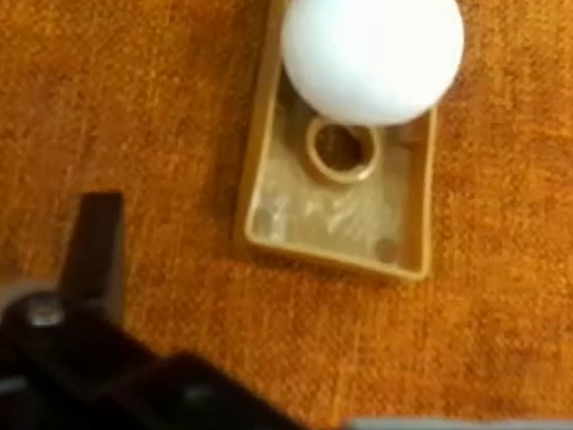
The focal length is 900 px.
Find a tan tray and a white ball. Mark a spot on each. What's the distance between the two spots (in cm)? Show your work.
Tan tray: pixel (340, 213), depth ≈ 19.5 cm
White ball: pixel (373, 22), depth ≈ 17.8 cm
Offset across the image ≈ 4.0 cm
Depth offset = 19.5 - 17.8 = 1.7 cm
Distance = √(offset across the image² + depth offset²) = √(4.0² + 1.7²) = 4.3 cm
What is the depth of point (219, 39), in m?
0.203
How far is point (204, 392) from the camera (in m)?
0.092
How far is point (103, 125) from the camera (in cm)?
18.9
